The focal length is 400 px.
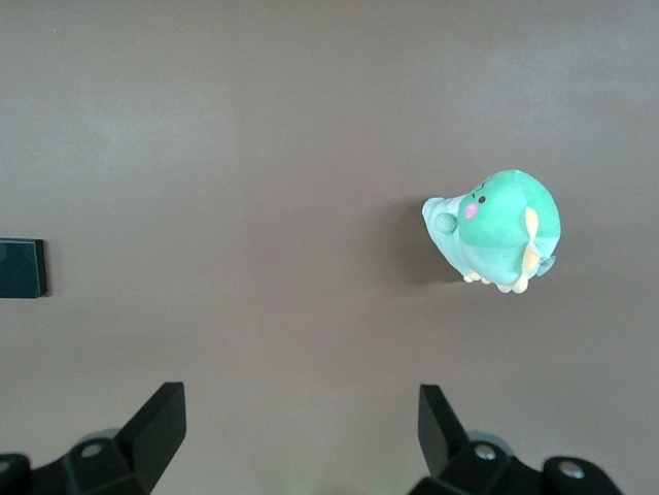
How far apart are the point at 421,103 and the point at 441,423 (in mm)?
507

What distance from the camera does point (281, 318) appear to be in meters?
0.599

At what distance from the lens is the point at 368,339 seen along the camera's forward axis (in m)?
0.612

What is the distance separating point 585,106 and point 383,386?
0.507 meters

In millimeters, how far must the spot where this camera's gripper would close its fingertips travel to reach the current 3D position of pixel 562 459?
94

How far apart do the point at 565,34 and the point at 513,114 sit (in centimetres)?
12.5

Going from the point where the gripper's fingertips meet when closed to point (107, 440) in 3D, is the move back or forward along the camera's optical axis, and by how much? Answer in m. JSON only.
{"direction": "back", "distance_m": 0.048}

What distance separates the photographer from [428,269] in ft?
1.953

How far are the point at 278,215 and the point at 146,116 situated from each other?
221 millimetres

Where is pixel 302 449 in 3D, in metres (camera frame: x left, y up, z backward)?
(0.048, -0.324, -0.643)

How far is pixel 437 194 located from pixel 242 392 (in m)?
0.422

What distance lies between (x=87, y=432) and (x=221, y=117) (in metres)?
0.528

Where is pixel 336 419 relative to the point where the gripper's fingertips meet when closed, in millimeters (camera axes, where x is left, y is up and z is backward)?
(-17, -212, -472)

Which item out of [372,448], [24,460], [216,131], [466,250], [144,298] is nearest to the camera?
[24,460]

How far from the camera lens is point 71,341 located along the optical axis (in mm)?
590

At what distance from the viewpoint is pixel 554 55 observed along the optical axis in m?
0.545

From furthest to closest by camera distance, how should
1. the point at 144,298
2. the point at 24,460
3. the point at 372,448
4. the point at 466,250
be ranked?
the point at 372,448
the point at 144,298
the point at 466,250
the point at 24,460

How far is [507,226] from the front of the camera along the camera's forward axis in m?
0.409

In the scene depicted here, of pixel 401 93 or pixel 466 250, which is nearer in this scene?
pixel 466 250

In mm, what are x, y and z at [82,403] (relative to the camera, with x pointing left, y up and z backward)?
(385, -239, -610)

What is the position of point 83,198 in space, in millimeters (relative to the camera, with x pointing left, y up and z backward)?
(346, 70, -551)

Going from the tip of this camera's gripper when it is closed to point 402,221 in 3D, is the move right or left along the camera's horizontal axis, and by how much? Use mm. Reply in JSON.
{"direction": "right", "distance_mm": 112}

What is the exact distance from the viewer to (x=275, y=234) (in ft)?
1.883

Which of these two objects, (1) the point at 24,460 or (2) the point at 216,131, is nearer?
(1) the point at 24,460

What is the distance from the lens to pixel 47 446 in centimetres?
62.0

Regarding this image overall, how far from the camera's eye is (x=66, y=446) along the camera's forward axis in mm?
622

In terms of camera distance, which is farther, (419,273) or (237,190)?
(419,273)
